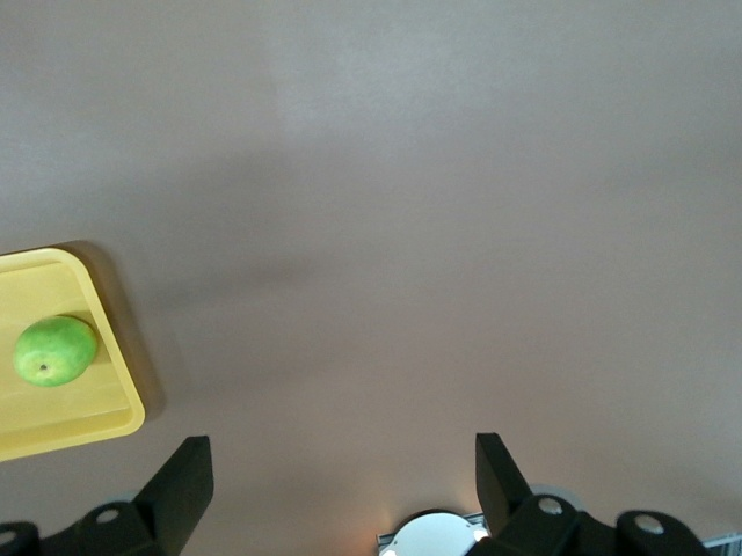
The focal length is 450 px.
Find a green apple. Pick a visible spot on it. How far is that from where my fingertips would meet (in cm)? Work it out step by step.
Where the fingertips would meet: pixel (344, 443), depth ≈ 16.4 cm
Green apple: pixel (55, 350), depth ≈ 50.4 cm
Forward = object depth − fingertip depth = 50.4 − 16.4 = 34.0 cm
Right of the fingertips ≈ -35.1 cm
Down from the fingertips ≈ 2.0 cm
Straight-line distance = √(forward² + right² + down²) = √(34.0² + (-35.1)² + 2.0²) = 48.9 cm
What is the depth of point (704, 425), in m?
0.750
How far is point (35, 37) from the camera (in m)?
0.455
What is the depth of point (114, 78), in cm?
47.5
